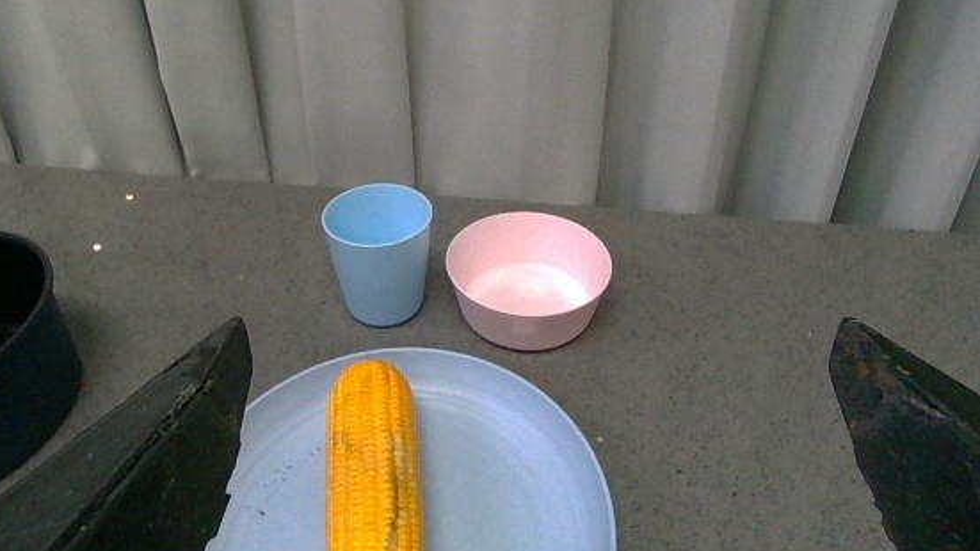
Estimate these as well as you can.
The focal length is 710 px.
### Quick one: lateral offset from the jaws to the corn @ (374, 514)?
Left by 0.053 meters

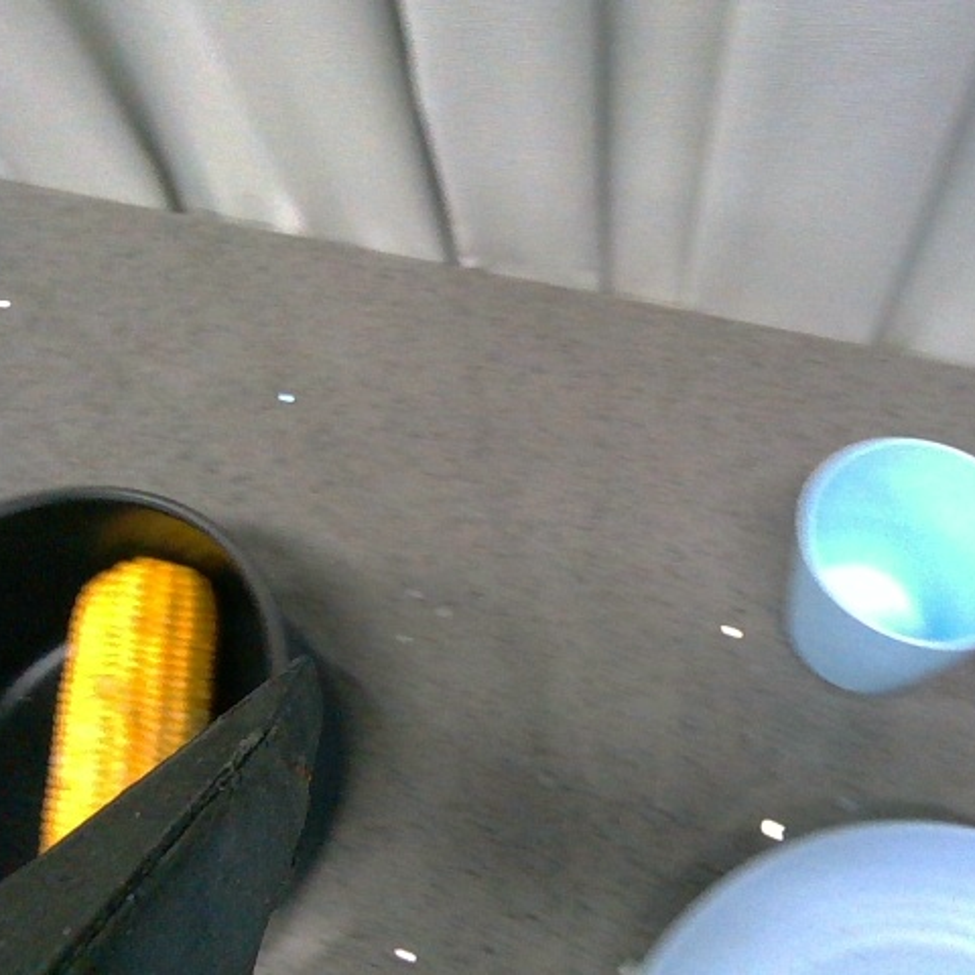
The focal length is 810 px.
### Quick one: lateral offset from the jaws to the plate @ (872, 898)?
Right by 0.091 meters

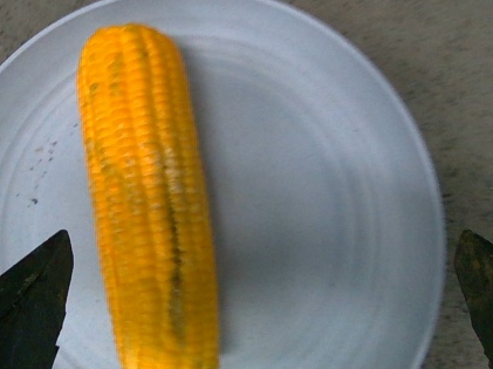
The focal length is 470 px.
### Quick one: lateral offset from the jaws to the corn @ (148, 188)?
Left by 0.034 meters

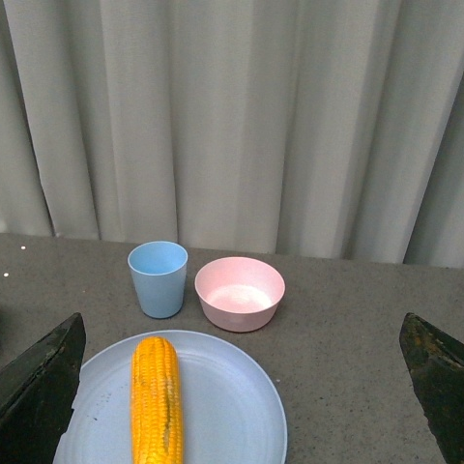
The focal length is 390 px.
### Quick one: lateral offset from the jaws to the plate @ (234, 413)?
Right by 0.023 meters

